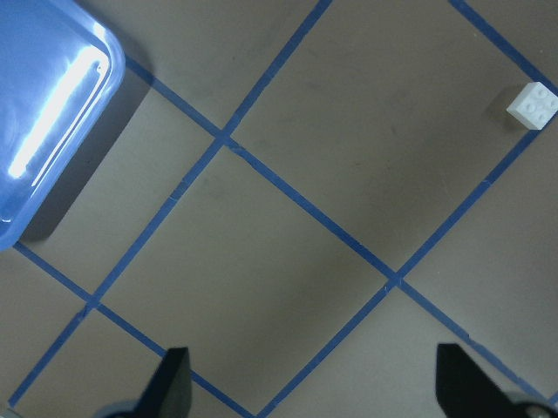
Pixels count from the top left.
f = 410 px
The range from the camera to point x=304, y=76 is 395 mm.
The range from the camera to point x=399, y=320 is 447 mm.
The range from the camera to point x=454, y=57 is 385 mm.
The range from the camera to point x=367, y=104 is 398 mm.
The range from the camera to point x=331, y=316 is 449 mm.
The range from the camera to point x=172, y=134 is 413 mm.
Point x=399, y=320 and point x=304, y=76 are 280 mm apart.
